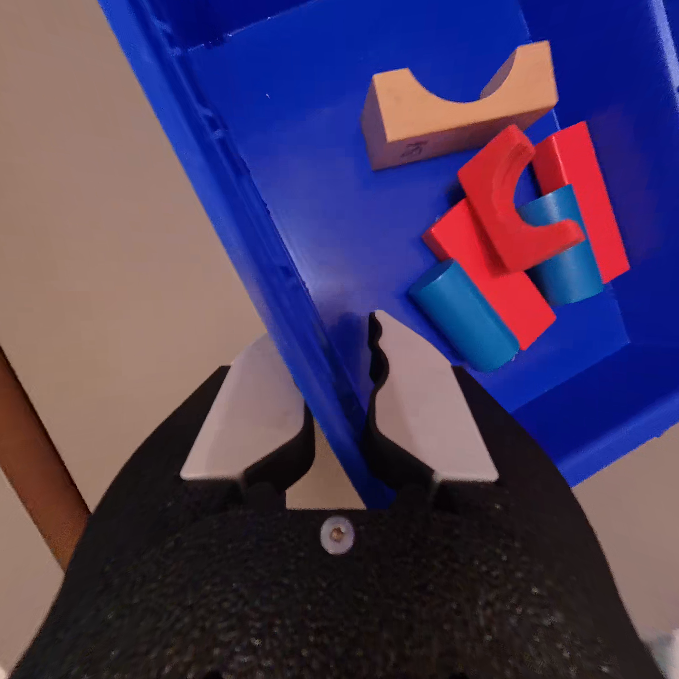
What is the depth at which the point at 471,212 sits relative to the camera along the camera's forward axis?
15.2 cm

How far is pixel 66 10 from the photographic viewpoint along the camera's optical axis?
15.2cm

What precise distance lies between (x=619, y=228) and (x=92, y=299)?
0.33m

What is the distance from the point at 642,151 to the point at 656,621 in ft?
1.37

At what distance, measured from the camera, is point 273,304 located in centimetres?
7.4

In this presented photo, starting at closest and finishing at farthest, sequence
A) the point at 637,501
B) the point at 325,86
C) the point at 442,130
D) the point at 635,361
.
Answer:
the point at 442,130 → the point at 325,86 → the point at 635,361 → the point at 637,501

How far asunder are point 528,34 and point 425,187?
106mm

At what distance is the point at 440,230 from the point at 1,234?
0.26 meters

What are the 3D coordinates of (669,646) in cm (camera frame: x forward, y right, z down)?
(31.2, 36.2, 33.7)

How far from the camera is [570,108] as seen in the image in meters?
0.17

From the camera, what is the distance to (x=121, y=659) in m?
0.04

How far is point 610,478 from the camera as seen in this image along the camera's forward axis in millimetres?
240

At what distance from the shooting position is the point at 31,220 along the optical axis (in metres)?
0.17

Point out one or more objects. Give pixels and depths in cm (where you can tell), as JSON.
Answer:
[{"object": "red arch block", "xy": [503, 205], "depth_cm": 13.9}, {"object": "beige tabletop", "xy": [92, 220], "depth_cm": 17.3}, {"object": "brown edge strip", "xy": [33, 459], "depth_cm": 19.1}, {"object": "wooden arch block", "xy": [459, 110], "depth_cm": 13.0}, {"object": "blue plastic bin", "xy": [227, 165]}]

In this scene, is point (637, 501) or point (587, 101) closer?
point (587, 101)

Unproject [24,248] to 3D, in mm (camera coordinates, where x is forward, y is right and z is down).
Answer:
(172, -191, -55)

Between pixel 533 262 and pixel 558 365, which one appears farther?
pixel 558 365

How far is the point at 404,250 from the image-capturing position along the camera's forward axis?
0.17 meters
